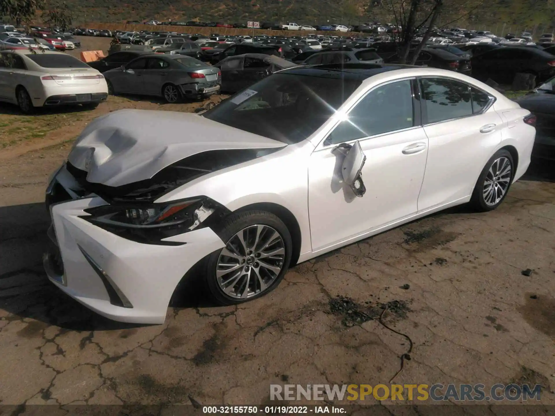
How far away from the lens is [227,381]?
258cm

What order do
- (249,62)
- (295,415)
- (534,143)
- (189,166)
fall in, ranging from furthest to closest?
(249,62) → (534,143) → (189,166) → (295,415)

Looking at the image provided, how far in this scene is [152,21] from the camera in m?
63.8

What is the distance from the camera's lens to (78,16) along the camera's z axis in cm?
6412

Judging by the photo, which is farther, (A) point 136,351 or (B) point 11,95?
(B) point 11,95

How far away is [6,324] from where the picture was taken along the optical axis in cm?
297

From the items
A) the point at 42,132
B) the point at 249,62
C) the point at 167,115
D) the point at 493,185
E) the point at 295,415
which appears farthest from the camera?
the point at 249,62

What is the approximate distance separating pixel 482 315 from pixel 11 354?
10.5ft

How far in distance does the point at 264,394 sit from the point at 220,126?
84.6 inches

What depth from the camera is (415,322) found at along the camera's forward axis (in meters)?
3.15

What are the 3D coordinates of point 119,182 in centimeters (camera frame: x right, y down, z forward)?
(-105, -17, 290)

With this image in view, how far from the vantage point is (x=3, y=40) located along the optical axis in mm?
27906

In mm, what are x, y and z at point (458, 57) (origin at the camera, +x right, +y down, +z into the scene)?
(6948, -5763, 16797)

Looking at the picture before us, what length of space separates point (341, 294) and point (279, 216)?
828mm

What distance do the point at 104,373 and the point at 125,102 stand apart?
11142 mm

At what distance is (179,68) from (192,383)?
11.4m

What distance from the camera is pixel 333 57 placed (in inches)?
567

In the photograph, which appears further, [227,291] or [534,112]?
[534,112]

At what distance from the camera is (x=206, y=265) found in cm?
291

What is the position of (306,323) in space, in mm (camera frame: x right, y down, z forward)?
(205, 818, 3098)

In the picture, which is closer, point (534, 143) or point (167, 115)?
point (167, 115)

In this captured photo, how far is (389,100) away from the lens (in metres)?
3.85

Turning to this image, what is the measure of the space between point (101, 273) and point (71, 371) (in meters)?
0.60
